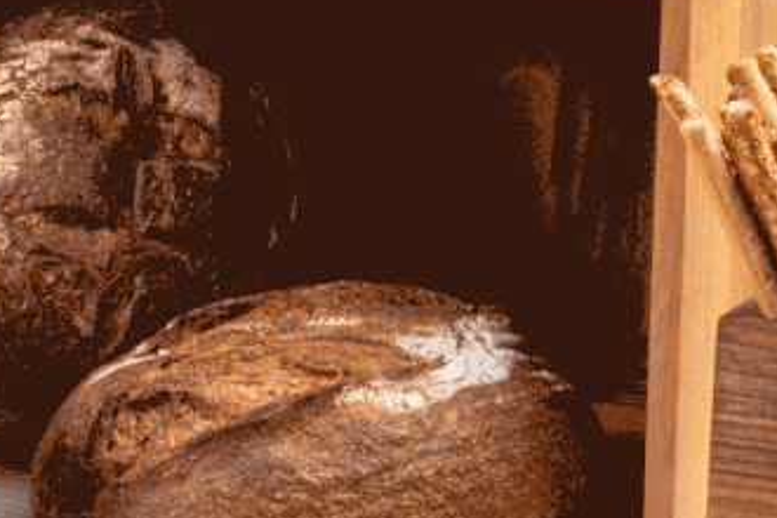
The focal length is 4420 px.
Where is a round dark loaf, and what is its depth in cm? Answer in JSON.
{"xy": [309, 455], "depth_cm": 187.6}
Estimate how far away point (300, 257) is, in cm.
212.1
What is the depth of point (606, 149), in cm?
208.4
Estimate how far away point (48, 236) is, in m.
2.045
